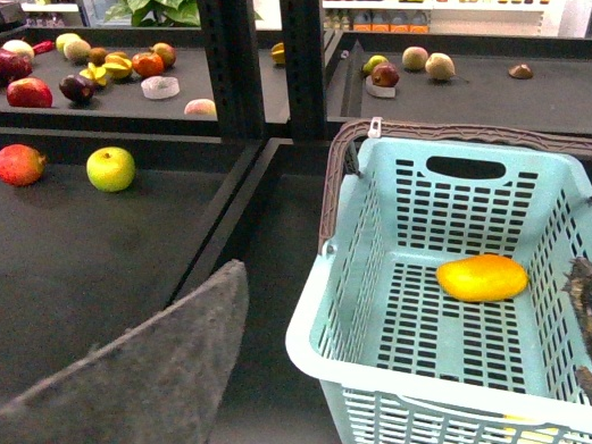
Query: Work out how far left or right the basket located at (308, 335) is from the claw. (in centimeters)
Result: 4.8 left
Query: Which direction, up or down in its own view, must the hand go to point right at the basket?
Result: down
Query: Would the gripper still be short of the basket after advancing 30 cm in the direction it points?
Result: no
